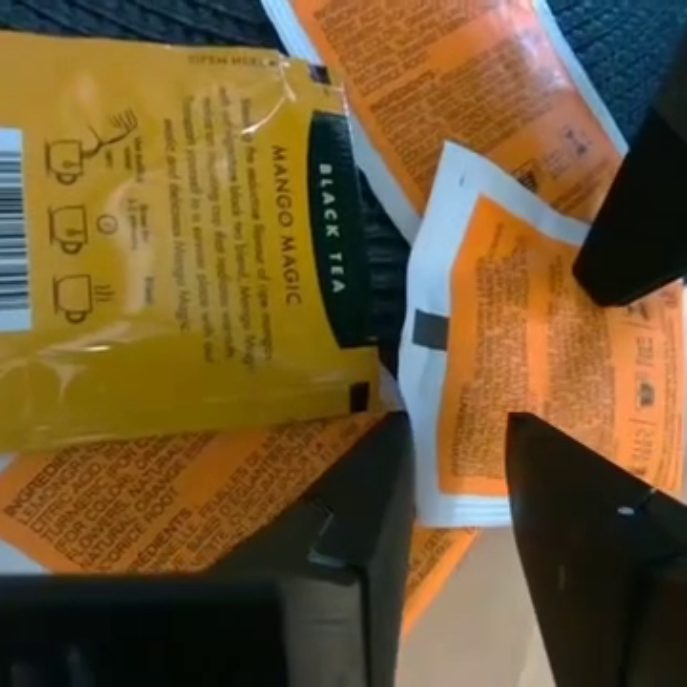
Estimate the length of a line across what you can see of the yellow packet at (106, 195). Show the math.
Real size ≈ 6.4 cm
Endpoints: (100, 40), (117, 437)
Apparent size = √((117 − 100)² + (437 − 40)²) = 397 px
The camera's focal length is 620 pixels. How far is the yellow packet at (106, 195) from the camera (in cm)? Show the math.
Distance = focal length × real size / apparent size = 620 × 6.4 / 397 = 10.0 cm
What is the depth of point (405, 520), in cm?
8.9
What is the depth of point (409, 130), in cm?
12.3
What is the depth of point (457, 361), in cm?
11.8
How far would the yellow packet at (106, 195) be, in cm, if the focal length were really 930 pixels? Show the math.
Distance = focal length × real size / apparent size = 930 × 6.4 / 397 = 15.0 cm
